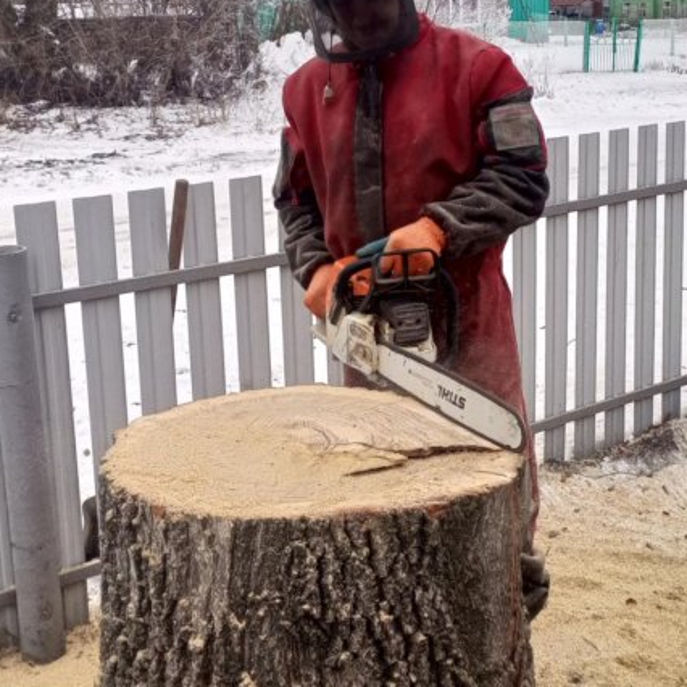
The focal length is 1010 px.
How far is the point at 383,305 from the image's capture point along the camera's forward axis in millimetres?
2235

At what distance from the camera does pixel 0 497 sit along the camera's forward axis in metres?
3.09

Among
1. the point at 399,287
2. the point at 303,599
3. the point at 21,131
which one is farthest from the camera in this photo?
the point at 21,131

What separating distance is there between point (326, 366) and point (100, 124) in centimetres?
1137

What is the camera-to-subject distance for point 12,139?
13031 millimetres

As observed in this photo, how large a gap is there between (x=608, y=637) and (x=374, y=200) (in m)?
1.55

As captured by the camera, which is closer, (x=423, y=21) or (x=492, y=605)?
(x=492, y=605)

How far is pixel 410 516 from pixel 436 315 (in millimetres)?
945

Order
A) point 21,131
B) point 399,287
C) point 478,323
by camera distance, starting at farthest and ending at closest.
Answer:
point 21,131 → point 478,323 → point 399,287

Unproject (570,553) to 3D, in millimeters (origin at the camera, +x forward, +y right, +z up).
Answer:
(3659, 804, -743)

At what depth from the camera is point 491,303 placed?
2.70 m

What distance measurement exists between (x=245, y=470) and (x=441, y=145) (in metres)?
1.05

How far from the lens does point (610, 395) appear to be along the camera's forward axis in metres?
4.51

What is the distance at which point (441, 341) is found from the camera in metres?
2.53

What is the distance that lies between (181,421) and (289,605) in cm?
57

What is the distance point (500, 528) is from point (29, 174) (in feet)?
31.6

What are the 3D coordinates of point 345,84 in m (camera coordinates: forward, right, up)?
(2.54, 0.01, 0.66)

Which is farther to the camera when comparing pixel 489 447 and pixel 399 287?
pixel 399 287

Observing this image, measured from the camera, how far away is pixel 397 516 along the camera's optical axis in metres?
1.67

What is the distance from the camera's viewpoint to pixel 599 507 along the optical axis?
404 centimetres

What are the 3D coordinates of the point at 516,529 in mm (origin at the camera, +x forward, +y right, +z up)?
(1847, 311, -333)

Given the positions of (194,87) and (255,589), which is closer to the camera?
(255,589)

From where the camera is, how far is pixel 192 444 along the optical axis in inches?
77.4
